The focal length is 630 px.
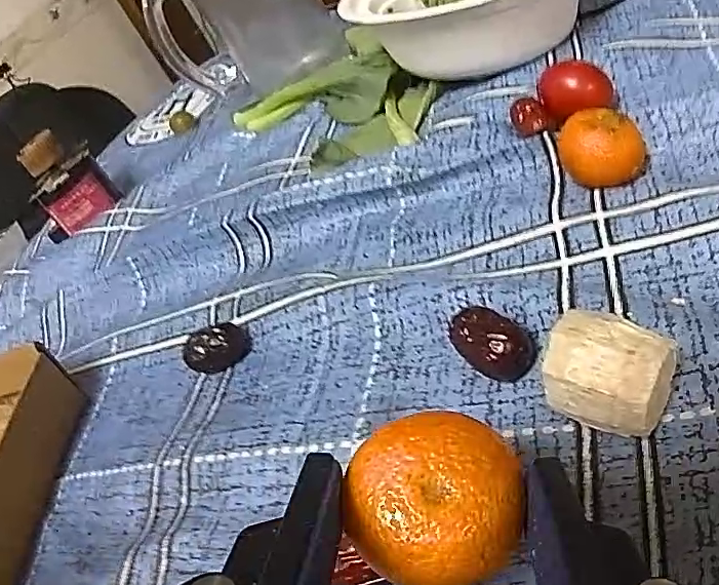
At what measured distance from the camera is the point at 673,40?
270mm

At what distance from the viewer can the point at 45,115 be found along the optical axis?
1.211 m

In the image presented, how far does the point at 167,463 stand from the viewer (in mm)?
225

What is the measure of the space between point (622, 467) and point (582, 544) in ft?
0.221

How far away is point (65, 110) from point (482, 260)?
4.269 feet

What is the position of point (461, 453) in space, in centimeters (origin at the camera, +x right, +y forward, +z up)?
(1.8, 11.2, -2.9)

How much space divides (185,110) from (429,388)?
43.5cm

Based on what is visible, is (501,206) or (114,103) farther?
(114,103)

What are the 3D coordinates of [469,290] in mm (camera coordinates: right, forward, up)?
(38, 215, 1)

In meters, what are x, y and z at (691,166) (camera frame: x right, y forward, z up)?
(0.120, 0.204, 0.047)

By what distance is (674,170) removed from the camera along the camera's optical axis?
206mm

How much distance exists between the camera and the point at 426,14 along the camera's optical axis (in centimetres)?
27.8

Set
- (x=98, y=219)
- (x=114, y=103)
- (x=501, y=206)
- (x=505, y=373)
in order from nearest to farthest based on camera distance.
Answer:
(x=505, y=373) < (x=501, y=206) < (x=98, y=219) < (x=114, y=103)

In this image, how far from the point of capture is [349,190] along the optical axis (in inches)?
11.02

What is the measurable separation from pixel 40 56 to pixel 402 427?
165.2 cm

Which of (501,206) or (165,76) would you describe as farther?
(165,76)

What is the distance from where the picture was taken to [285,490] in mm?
194

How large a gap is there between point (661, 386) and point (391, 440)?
7.1 centimetres

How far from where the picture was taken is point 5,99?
1.199 metres

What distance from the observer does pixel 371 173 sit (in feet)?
0.909

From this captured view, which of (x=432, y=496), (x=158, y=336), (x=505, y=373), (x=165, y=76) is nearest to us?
(x=432, y=496)

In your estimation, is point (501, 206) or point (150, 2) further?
point (150, 2)

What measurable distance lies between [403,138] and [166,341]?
0.152m
